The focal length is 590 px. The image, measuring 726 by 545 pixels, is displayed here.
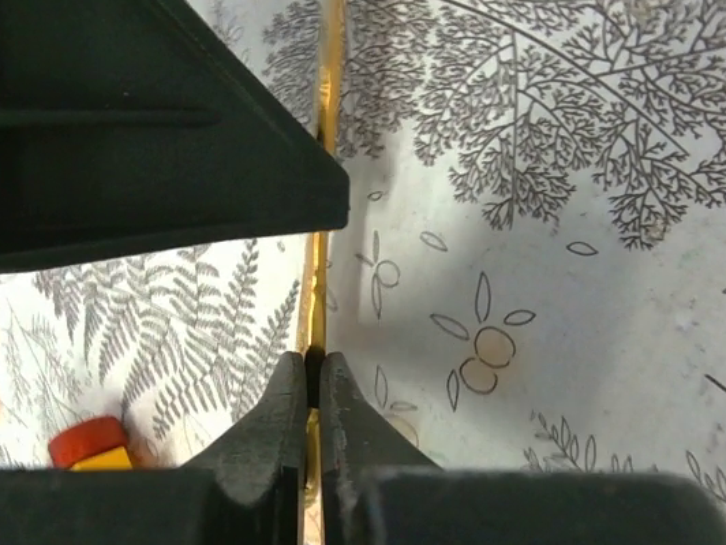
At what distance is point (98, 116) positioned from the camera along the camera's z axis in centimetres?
9.6

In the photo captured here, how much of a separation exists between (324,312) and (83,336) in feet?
0.446

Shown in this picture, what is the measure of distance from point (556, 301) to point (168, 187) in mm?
81

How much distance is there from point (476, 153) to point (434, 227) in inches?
0.75

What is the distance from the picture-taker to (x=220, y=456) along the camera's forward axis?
0.263 ft

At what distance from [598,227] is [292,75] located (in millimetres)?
88

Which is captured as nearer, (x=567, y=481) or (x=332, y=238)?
(x=567, y=481)

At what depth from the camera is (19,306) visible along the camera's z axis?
0.265 metres

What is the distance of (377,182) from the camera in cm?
14.7

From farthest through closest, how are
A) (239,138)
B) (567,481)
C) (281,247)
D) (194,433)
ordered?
(194,433)
(281,247)
(239,138)
(567,481)

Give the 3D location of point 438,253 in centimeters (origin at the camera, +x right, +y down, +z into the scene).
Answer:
(1.7, -0.4, 13.9)

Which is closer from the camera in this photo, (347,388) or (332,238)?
(347,388)

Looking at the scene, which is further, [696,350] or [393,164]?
[393,164]

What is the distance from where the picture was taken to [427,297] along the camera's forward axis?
14.2cm

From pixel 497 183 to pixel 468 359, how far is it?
1.57 inches

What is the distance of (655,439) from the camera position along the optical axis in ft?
0.381

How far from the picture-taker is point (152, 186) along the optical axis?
0.349ft

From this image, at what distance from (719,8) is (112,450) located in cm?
21.2

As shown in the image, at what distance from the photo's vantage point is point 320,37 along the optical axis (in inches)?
6.04

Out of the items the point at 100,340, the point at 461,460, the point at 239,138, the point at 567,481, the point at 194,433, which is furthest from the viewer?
the point at 100,340

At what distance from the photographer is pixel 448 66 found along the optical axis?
0.134 m

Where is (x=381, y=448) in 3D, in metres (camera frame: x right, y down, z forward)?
(0.003, 0.025, 0.085)

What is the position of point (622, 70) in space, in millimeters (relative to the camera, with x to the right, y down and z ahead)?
(48, -38, 115)
